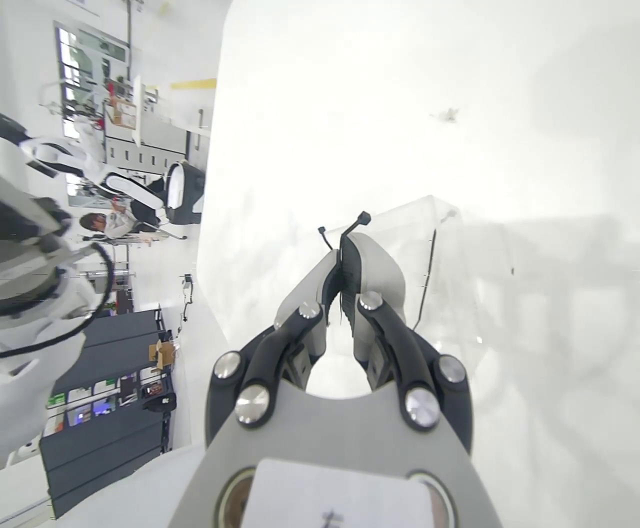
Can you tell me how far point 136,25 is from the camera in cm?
412.7

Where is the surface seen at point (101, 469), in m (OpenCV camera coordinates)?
(-3.485, 3.252, 3.202)

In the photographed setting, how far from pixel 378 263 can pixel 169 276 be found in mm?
4816

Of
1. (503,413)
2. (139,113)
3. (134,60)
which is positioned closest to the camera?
(503,413)

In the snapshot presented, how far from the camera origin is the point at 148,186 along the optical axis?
2.63m

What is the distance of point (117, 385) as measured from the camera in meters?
3.57

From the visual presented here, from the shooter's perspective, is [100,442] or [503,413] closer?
[503,413]

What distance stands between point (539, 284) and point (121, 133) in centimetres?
369.2

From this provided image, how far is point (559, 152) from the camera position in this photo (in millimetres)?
112

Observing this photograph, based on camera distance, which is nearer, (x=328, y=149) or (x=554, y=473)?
(x=554, y=473)

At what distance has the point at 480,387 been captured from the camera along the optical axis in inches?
5.25

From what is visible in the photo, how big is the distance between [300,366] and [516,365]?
0.12 meters

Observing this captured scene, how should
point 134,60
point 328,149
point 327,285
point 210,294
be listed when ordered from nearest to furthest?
point 327,285
point 328,149
point 210,294
point 134,60

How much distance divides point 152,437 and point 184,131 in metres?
4.90

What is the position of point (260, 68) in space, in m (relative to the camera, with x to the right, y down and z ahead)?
(-0.117, -0.267, 0.332)

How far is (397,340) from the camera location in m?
0.07

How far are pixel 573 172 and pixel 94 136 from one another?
9.847 ft

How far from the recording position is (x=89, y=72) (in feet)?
13.17

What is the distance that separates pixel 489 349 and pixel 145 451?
5770 millimetres

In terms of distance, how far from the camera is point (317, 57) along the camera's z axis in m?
0.24

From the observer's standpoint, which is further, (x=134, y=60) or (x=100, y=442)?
(x=134, y=60)

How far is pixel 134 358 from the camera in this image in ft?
12.13

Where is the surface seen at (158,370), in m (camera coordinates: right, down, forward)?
(-3.190, 2.176, 3.933)
